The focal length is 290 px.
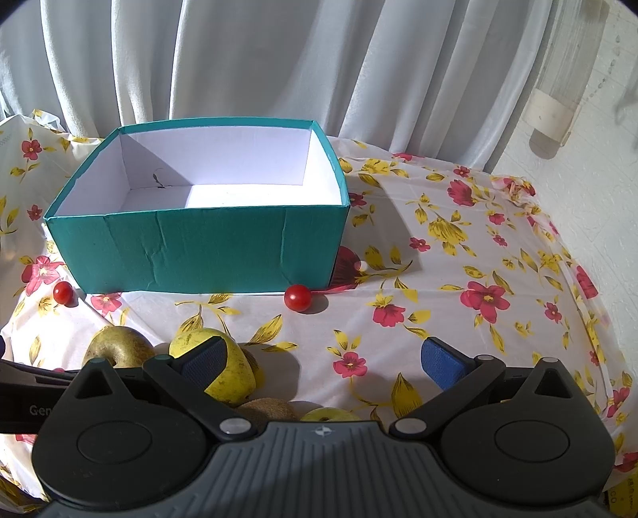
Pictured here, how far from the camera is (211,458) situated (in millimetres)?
45

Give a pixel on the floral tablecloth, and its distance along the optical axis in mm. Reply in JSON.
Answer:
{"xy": [458, 303], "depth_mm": 337}

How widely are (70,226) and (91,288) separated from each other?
9.0 cm

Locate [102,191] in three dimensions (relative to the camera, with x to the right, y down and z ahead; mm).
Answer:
(-282, -99, 295)

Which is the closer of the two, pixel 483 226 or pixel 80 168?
pixel 80 168

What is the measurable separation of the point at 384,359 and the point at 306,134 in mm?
305

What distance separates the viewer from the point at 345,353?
0.272 metres

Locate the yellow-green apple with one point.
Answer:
[227,370]

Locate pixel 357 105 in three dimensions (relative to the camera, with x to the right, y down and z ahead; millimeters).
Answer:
(68, -320, 522)

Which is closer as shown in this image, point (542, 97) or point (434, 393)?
point (434, 393)

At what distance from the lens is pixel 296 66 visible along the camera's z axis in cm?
45.0

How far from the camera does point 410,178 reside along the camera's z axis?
521 mm

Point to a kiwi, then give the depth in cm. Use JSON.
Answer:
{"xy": [266, 411], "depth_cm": 19.2}

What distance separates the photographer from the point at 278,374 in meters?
0.247

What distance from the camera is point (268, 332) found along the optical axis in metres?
0.273

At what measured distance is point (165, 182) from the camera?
39.4 centimetres

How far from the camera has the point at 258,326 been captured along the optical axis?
0.275m

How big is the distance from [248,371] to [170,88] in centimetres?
50.2

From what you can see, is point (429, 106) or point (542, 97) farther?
point (429, 106)

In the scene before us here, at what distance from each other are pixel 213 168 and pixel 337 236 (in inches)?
9.70
